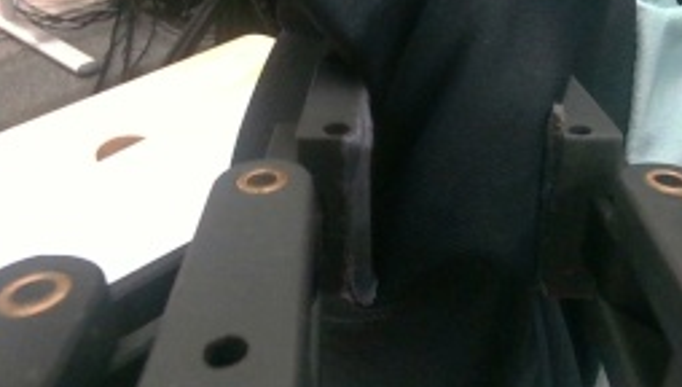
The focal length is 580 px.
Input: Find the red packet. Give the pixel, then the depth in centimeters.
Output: I can't see the red packet here.
Input: Estimate the true distance between point (138, 71) and point (385, 192). Answer in a sentence.
Output: distance from point (138, 71) to point (385, 192) is roughly 179.4 centimetres
Input: Find a black cloth and give the pixel.
Output: (457, 84)
Input: camera to point (60, 133) distance pls
Answer in a sentence.
Output: Point (60, 133) is at a depth of 49.7 centimetres.
